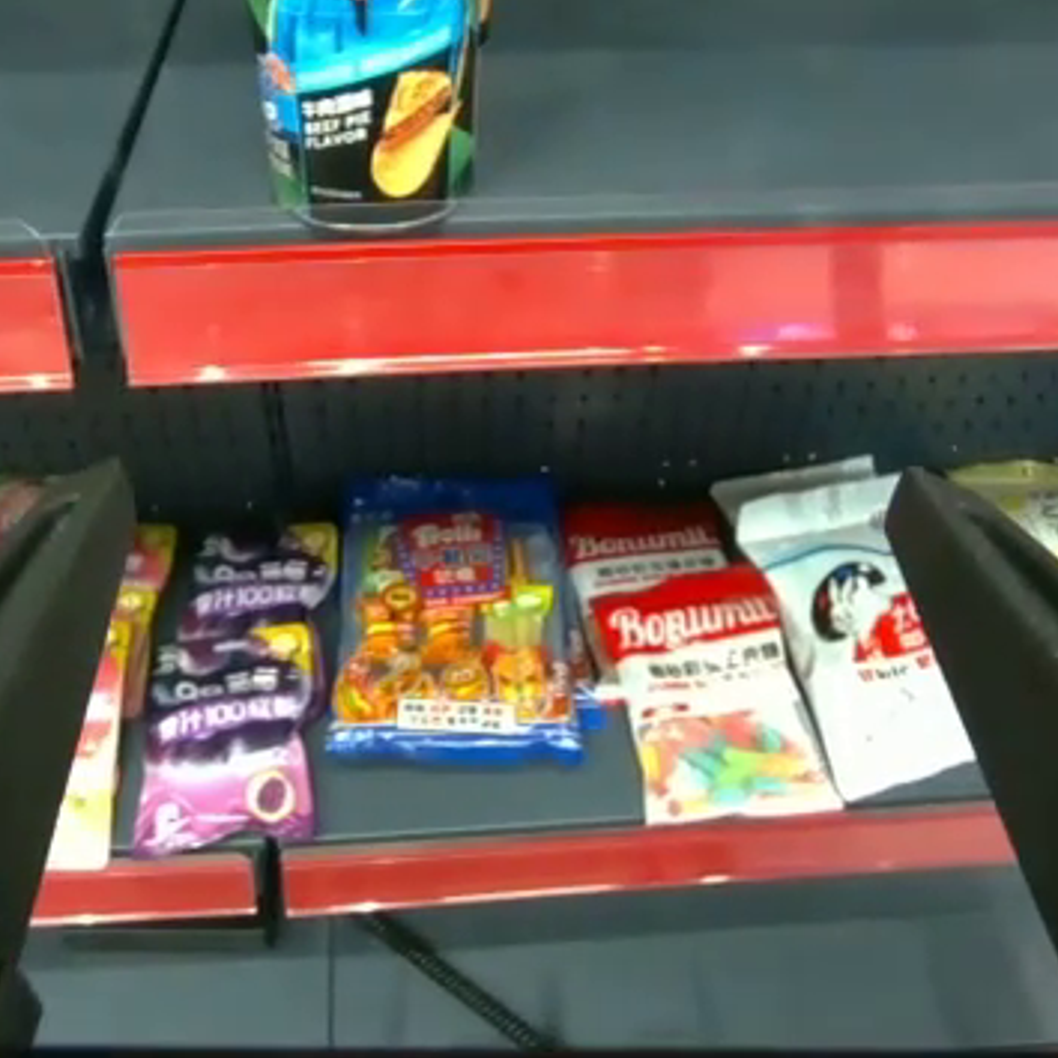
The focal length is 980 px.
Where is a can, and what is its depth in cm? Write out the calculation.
Pixel: (369, 49)
Edges: (264, 110), (473, 110)
Size in pixels = 473 − 264 = 209 px
True size ≈ 6.2 cm
Distance from the camera = focal length × true size ÷ size in pixels = 980 × 6.2 ÷ 209 = 29.1 cm
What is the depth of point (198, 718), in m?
0.65
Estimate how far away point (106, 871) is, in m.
0.59
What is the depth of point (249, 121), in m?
0.36
